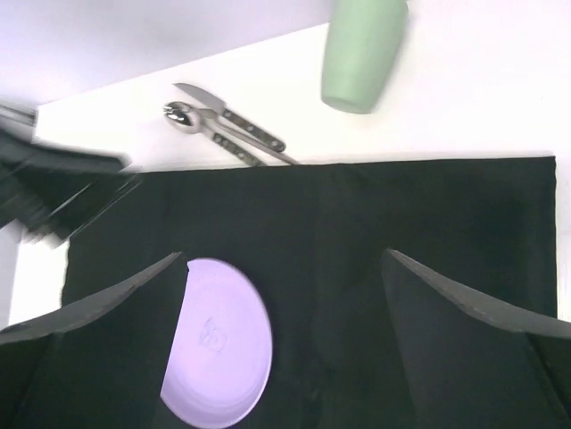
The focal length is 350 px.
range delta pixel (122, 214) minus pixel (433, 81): 20.4 cm
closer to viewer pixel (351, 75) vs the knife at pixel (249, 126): pixel (351, 75)
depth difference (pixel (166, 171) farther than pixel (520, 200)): 21.8 cm
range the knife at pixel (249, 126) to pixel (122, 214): 26.9 cm
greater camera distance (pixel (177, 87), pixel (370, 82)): pixel (177, 87)
